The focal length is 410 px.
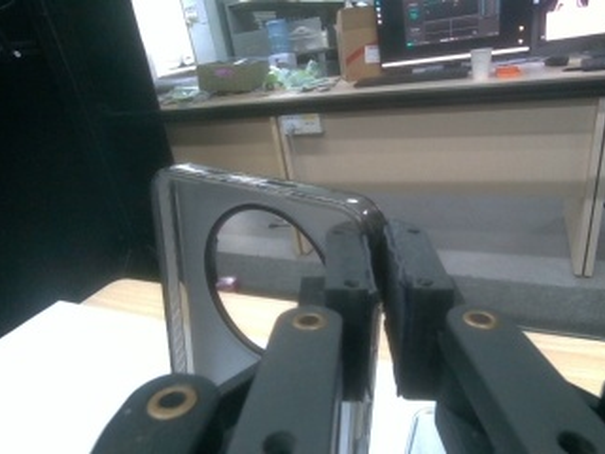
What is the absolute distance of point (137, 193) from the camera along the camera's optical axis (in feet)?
4.929

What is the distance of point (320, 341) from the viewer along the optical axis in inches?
2.58

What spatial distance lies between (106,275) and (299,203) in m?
1.627

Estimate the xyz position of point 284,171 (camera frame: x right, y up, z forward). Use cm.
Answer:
(-7.3, 24.0, 178.6)

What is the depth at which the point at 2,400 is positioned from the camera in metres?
0.459

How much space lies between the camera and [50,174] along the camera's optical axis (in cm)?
137.7

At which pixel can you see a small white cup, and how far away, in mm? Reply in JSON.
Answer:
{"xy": [481, 63], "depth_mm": 1333}

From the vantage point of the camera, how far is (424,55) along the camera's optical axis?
164.8cm

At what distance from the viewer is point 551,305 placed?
142.5 centimetres

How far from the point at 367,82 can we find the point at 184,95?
2.788 ft

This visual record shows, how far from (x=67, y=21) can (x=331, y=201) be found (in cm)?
148.3

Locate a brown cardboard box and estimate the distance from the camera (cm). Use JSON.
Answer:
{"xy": [356, 42], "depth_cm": 172.0}

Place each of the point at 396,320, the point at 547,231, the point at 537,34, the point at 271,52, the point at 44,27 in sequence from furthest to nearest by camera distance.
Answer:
the point at 271,52 → the point at 547,231 → the point at 537,34 → the point at 44,27 → the point at 396,320

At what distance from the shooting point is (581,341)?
0.370 m

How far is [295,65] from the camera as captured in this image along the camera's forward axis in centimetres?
215.6

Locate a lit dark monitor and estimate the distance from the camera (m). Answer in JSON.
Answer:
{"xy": [450, 29], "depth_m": 1.566}

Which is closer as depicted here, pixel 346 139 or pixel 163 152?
pixel 163 152

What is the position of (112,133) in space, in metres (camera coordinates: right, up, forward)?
(-0.626, 0.311, 1.416)

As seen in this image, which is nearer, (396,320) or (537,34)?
(396,320)

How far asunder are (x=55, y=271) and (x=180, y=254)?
1.441 meters
